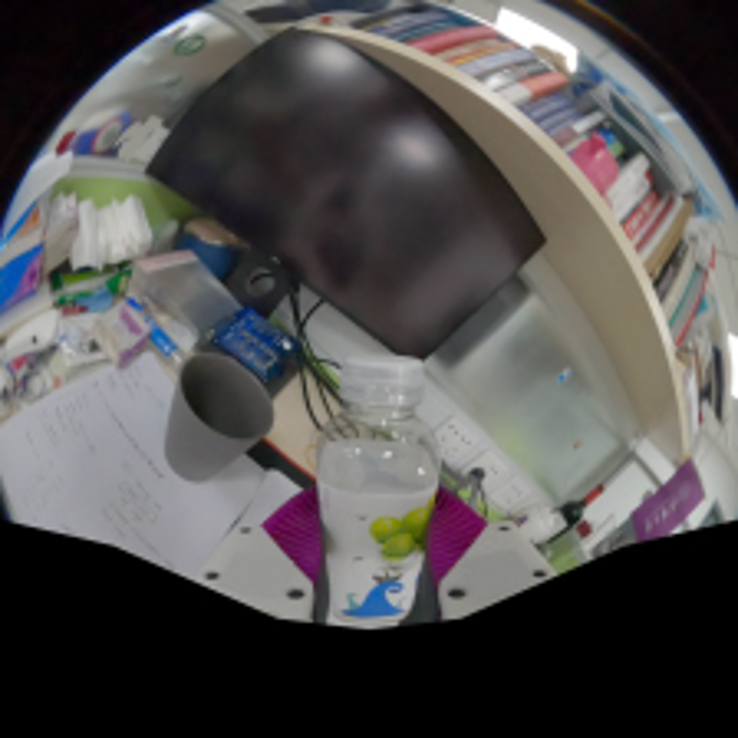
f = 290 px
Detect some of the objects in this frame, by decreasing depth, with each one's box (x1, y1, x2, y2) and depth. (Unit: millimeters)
black monitor: [148, 30, 544, 359]; 286 mm
gray cup: [165, 353, 273, 481]; 252 mm

